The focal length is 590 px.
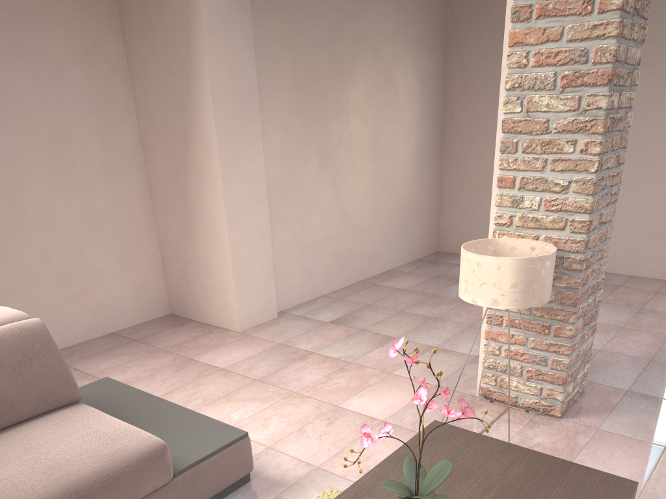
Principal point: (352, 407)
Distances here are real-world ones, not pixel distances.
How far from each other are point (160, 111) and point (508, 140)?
236 cm

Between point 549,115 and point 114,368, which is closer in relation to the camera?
point 549,115

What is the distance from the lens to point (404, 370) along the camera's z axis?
3.42 metres

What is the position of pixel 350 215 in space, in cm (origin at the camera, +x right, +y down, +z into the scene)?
(-2, -158, 486)

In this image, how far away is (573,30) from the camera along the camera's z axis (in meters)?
2.21

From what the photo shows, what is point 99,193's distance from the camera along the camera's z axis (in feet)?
12.5

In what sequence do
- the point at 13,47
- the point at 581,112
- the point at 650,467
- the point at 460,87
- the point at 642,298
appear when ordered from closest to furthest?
the point at 581,112 → the point at 650,467 → the point at 13,47 → the point at 642,298 → the point at 460,87

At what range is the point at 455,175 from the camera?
5.76m

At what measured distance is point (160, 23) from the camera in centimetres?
345

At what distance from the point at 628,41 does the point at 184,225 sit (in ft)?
9.26

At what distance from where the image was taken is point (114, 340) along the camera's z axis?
4.01 m

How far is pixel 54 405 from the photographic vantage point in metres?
2.20

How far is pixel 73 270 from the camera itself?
3813mm

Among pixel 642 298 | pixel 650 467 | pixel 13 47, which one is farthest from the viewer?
pixel 642 298

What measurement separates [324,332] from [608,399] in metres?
1.88

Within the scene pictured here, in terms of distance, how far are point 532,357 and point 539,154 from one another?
89 centimetres

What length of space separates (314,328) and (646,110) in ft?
10.4

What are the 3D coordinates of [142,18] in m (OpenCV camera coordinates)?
(-1.26, -2.33, 3.53)

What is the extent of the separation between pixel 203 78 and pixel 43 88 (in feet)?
3.03

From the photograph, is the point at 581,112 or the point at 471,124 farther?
the point at 471,124

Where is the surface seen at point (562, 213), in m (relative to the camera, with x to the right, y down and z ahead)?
(0.89, -0.82, 2.49)

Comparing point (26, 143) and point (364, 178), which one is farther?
point (364, 178)

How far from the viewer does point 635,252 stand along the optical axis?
16.6 ft
